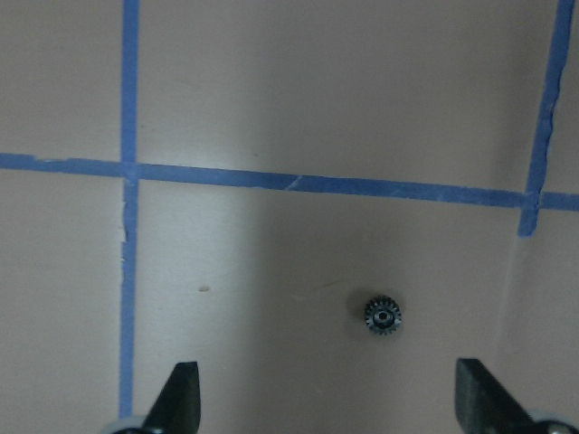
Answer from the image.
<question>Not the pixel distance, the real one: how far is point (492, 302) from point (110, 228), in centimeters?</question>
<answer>Somewhere around 24.3 centimeters.</answer>
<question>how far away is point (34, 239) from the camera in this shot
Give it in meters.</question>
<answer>0.277 meters.</answer>
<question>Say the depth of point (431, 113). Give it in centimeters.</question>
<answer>Its depth is about 24.0 centimeters.</answer>
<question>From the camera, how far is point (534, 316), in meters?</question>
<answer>It's about 0.254 meters away.</answer>
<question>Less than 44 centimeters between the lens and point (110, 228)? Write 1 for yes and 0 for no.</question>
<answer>1</answer>
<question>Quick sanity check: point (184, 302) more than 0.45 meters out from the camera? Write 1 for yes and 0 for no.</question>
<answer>0</answer>
